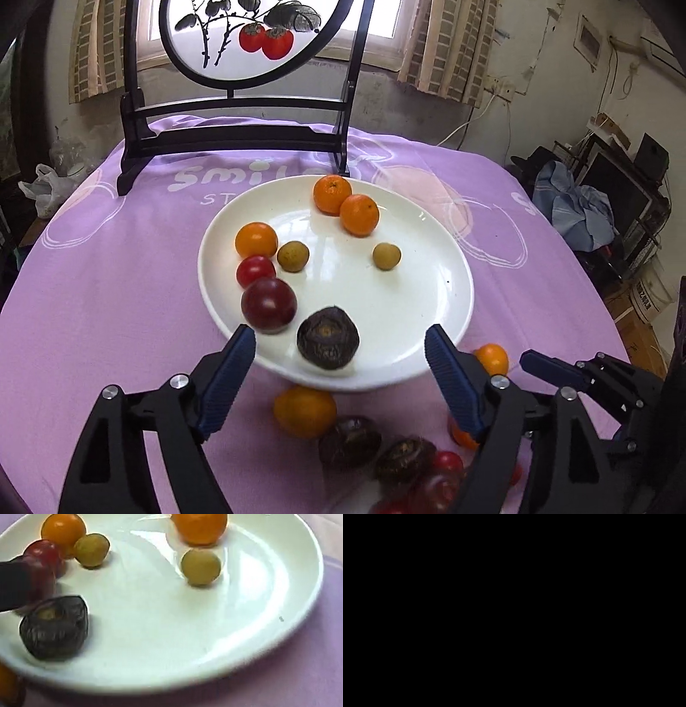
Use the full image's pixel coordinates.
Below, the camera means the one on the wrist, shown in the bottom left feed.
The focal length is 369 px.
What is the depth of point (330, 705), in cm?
19.4
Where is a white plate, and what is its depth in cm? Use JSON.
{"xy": [180, 634], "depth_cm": 23.2}
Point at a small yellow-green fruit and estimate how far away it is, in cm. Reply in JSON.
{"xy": [201, 566], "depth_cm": 24.9}
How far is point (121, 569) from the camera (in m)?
0.282
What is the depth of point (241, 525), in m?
0.307
